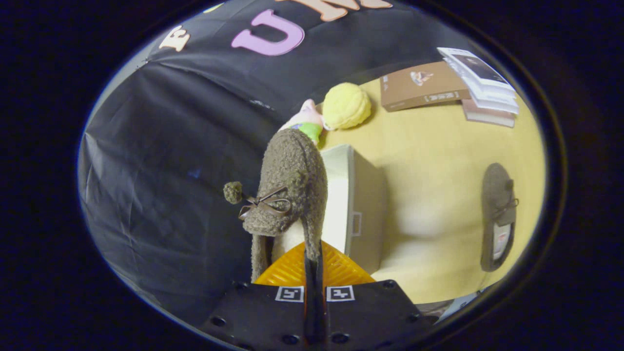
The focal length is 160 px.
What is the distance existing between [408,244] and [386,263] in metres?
0.067

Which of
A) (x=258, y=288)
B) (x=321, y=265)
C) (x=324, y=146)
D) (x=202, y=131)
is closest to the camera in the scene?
(x=258, y=288)

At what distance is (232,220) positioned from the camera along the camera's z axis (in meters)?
0.655

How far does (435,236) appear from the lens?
9.03 inches

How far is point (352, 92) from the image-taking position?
15.77 inches

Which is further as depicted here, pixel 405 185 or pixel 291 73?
pixel 291 73

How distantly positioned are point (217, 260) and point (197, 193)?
13.84 inches

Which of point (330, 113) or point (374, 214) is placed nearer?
point (374, 214)

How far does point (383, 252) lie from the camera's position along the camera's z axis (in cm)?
29.0

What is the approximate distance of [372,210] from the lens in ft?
0.862

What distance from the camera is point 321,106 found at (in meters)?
0.682

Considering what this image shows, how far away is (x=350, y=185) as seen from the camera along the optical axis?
8.60 inches

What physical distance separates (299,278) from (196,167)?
76.9cm

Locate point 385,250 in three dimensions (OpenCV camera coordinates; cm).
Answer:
(14.8, 17.0, 29.0)

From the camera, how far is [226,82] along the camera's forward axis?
66.9 cm

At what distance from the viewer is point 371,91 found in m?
0.498

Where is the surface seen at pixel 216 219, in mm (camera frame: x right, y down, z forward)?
(-446, 194, 597)

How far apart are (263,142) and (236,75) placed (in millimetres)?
532

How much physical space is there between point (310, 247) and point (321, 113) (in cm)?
67.5

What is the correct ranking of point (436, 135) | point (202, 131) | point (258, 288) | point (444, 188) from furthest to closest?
point (202, 131)
point (436, 135)
point (444, 188)
point (258, 288)

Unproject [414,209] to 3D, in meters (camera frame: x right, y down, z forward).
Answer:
(0.203, 0.066, 0.283)

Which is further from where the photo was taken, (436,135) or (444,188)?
(436,135)

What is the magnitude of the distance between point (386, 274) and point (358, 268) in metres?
0.266
